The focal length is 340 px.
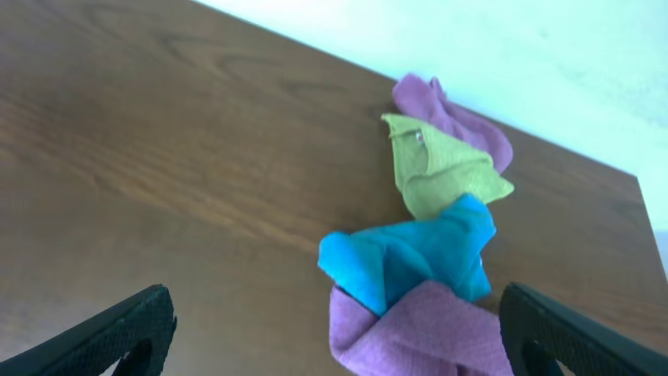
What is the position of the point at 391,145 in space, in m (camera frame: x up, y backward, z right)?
(0.063, -0.526, 0.095)

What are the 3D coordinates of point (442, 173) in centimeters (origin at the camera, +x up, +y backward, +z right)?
(1.7, -45.6, 15.0)

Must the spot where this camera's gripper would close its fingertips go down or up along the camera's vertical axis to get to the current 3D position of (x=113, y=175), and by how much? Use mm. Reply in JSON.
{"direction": "up", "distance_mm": 47}

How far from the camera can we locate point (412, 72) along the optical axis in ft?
1.925

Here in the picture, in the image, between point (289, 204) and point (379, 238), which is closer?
point (379, 238)

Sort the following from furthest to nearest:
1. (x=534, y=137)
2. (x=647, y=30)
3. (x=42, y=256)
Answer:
(x=534, y=137)
(x=647, y=30)
(x=42, y=256)

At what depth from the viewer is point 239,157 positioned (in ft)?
1.465

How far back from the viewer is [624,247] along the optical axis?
1.847ft

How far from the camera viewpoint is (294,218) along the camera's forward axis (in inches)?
16.88

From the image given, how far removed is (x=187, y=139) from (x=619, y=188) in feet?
2.477

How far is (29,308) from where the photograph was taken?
1.038 feet

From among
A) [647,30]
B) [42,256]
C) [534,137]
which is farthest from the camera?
[534,137]

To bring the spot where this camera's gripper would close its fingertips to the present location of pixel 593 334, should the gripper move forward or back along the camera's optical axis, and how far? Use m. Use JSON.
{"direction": "back", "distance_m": 0.030}

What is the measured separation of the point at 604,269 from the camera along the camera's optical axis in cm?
52.9

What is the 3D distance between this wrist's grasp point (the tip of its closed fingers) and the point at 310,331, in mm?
307

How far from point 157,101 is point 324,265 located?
0.311 m

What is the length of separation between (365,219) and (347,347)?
161 millimetres

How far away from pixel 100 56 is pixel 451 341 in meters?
0.562

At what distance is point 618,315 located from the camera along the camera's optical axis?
496 mm

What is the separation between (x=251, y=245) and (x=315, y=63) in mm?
327

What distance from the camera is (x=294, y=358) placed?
358 millimetres

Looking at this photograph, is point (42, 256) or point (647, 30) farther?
point (647, 30)

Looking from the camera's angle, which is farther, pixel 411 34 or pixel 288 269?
pixel 411 34

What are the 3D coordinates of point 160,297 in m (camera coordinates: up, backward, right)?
(-0.030, -0.091, -0.046)

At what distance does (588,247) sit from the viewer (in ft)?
1.775

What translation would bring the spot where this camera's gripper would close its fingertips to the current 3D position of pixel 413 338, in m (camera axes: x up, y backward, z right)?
(-0.117, -0.241, 0.083)

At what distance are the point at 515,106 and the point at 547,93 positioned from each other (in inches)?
2.04
